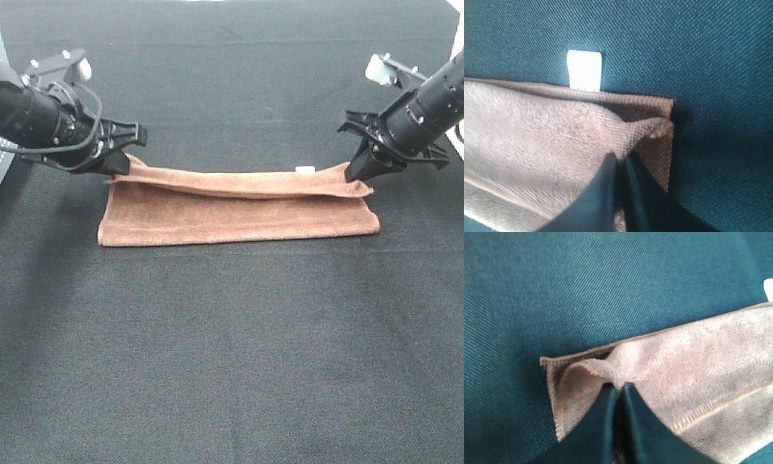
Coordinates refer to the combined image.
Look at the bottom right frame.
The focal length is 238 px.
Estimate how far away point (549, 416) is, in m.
0.166
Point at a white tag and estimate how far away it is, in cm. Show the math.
Pixel: (769, 289)
Opposite edges: (768, 278), (768, 300)
Span in pixels = 300 - 278 = 22 px
Actual span ≈ 2.7 cm
Distance = focal length · actual span / span in pixels = 238 · 2.7 / 22 = 29.2 cm
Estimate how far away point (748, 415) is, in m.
0.209
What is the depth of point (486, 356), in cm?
16.1
